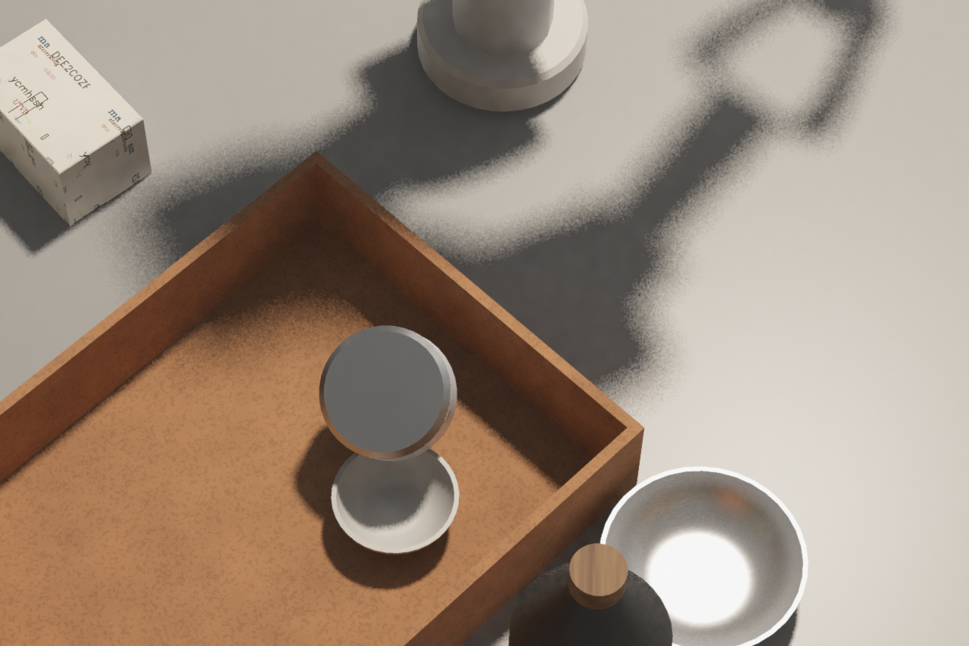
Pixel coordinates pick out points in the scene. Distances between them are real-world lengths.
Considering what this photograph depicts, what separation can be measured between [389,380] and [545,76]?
299mm

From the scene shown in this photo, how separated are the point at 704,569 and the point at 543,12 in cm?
41.7

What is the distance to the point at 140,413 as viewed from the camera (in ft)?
5.782

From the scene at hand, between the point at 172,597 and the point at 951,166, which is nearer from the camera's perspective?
the point at 172,597

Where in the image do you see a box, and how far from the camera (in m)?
[66,125], 1.807 m

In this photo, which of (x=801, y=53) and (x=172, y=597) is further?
(x=801, y=53)

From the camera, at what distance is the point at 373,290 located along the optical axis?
1.815m

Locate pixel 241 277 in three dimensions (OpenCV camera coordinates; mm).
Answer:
(-164, -31, 1806)

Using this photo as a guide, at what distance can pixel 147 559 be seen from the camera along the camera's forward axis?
1.707 meters

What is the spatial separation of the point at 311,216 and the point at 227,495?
0.214 meters

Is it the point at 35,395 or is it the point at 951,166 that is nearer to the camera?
the point at 35,395

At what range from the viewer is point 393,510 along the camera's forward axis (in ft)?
5.654

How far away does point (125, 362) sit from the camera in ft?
5.770

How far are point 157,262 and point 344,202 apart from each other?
0.142 metres

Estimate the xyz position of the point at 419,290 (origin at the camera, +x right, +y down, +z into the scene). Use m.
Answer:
(-0.044, -0.022, 1.789)

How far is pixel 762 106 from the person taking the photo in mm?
1905

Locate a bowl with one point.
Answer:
(712,554)

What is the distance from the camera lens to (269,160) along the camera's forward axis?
1.874m

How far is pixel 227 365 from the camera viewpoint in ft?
5.848
